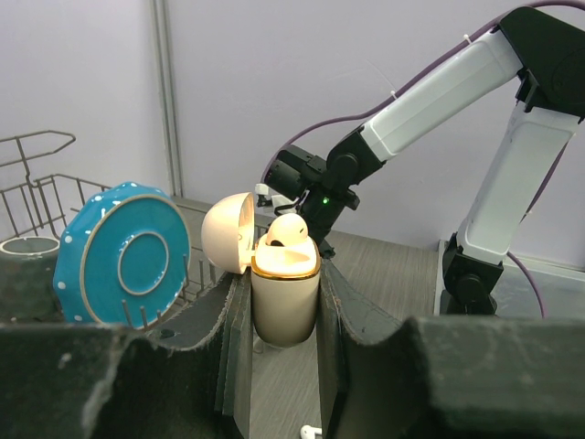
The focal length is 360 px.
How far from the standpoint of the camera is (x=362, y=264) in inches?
28.18

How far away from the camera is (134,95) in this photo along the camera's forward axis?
0.846m

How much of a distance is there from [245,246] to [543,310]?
25.09 inches

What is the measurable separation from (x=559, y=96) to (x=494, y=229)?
0.162 metres

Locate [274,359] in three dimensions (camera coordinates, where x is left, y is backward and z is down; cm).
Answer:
(2.6, -48.8, 18.9)

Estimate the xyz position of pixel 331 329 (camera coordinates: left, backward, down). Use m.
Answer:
(-0.009, -0.080, 0.024)

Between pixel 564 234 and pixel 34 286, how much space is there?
0.913m

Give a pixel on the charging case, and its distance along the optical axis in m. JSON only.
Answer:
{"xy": [285, 297], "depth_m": 0.109}

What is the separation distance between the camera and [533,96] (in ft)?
1.202

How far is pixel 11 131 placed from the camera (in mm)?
614

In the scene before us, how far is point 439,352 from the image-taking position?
3.3 cm

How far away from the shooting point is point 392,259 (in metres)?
0.739

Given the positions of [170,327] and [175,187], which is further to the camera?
[175,187]

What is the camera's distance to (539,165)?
396 mm

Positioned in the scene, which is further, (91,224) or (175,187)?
(175,187)

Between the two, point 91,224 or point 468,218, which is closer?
point 91,224

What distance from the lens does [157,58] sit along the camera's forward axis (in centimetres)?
87.9

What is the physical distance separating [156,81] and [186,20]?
164 millimetres
